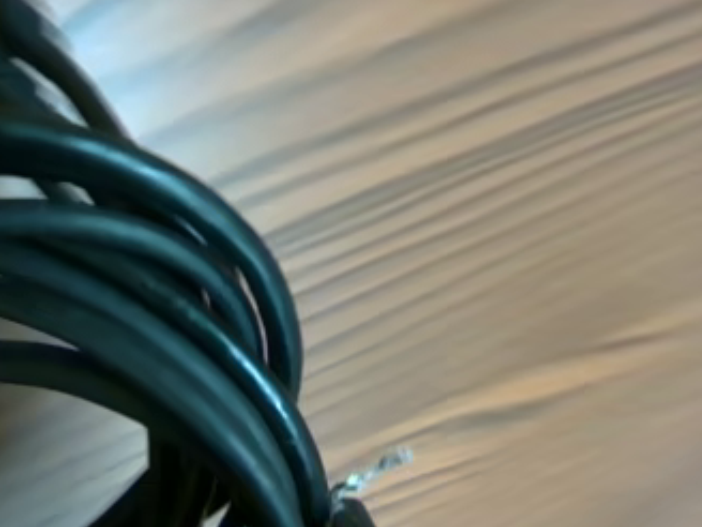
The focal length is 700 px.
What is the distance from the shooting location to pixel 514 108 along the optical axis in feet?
0.693

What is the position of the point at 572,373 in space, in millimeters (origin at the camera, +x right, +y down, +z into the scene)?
(74, 37, 236)

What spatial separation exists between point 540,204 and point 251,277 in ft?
0.477

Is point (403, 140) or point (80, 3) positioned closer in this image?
point (80, 3)

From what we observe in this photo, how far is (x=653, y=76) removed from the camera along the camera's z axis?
0.252 meters

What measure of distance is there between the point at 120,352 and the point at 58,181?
0.025 m

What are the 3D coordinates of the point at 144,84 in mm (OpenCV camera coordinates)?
(-44, -38, 145)

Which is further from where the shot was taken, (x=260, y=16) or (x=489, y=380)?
(x=489, y=380)

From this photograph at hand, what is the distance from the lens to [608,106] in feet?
0.781

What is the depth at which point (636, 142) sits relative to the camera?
24.9 centimetres

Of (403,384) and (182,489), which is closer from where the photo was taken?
(182,489)

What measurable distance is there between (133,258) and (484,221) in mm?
136

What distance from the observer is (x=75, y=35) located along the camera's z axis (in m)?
0.137

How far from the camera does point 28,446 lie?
136mm

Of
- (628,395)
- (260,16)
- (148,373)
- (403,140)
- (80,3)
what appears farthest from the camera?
(628,395)

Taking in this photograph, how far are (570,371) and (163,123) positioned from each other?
0.158 meters

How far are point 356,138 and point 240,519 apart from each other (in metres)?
0.116

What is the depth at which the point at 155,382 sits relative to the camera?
0.081 m

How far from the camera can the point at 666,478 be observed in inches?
10.83

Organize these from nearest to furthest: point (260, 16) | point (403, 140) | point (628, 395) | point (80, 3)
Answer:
point (80, 3) → point (260, 16) → point (403, 140) → point (628, 395)

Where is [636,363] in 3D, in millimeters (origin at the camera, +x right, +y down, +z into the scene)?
(104, 36, 258)

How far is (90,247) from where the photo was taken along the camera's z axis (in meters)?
0.088

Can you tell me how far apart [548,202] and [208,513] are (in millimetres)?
159
